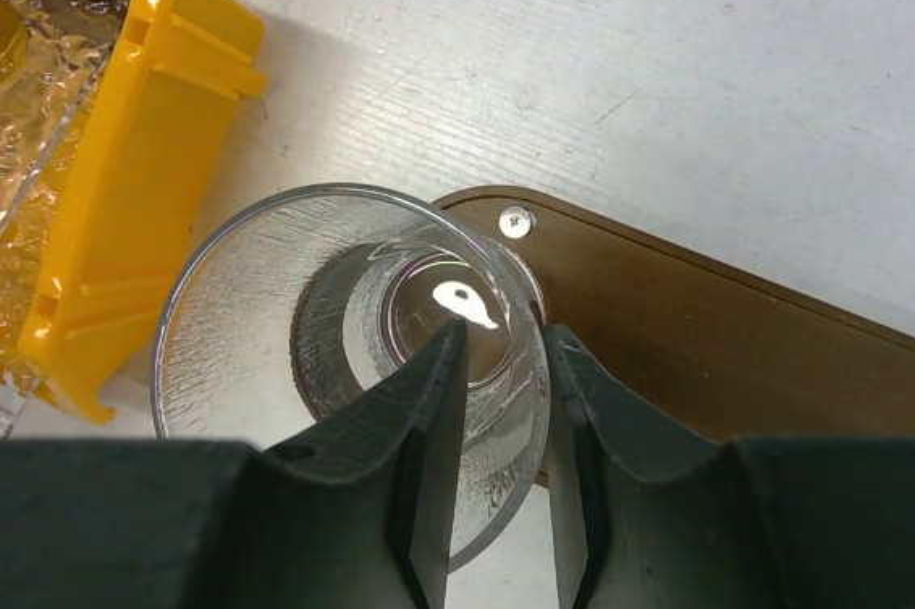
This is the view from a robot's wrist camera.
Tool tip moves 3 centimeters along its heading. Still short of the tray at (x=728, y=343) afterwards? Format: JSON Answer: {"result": true}
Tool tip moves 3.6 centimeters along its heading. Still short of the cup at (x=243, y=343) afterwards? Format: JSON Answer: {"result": false}
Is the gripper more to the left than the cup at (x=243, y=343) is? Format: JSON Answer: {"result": false}
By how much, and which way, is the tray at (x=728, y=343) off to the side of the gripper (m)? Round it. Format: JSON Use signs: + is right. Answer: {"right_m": 0.08}
